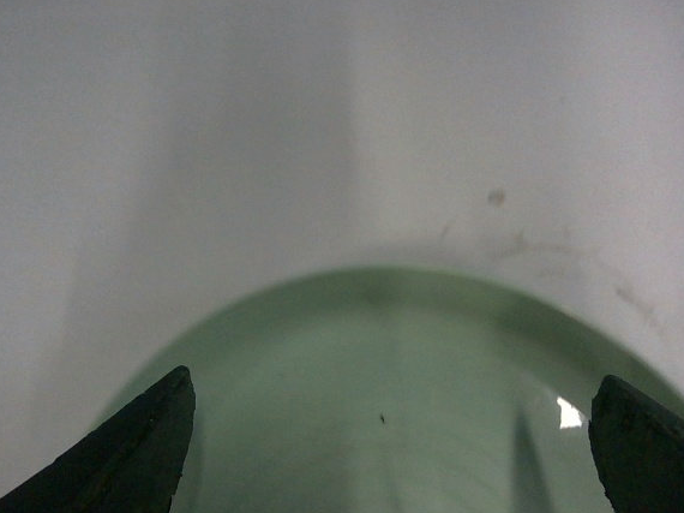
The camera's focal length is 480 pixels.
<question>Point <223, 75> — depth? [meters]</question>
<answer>It's 0.187 meters away.</answer>
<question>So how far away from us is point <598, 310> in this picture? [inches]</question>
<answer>Roughly 5.3 inches.</answer>
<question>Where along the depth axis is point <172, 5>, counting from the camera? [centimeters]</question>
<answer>Around 20.5 centimeters.</answer>
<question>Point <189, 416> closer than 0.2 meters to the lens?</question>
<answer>Yes.</answer>
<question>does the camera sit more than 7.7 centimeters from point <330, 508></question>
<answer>Yes.</answer>
